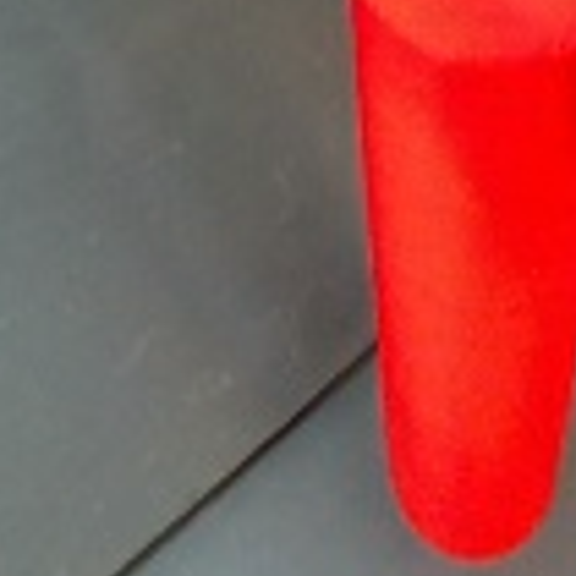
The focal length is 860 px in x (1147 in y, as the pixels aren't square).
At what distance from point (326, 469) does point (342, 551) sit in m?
0.019

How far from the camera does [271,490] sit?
0.260m

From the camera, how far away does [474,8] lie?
12.3 centimetres

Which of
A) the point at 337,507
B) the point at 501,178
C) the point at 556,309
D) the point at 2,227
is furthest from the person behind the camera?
the point at 337,507

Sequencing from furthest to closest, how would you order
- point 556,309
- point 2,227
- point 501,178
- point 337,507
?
point 337,507 > point 2,227 > point 556,309 > point 501,178

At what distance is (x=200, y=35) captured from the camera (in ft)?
0.779

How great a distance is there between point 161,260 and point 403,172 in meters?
0.112

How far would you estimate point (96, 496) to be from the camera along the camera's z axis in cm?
24.4

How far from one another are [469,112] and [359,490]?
0.145m

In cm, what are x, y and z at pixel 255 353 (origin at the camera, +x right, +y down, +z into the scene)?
(-0.9, 1.4, 25.3)

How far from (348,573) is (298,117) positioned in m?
0.097

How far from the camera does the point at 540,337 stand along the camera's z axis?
169 mm

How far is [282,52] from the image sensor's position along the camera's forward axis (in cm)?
24.5

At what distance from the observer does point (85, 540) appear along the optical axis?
0.245m

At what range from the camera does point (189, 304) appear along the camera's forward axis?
246 millimetres

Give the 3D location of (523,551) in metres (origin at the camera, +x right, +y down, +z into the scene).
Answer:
(0.066, 0.055, 0.242)

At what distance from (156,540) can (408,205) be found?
0.441 feet

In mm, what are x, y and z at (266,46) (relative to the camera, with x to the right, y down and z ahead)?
(-6, -52, 244)

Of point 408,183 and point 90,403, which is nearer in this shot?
point 408,183

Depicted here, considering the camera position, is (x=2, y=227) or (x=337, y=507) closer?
(x=2, y=227)

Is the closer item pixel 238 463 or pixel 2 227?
pixel 2 227

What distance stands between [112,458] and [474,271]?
12.7cm

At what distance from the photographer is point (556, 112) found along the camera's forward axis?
12.5 centimetres
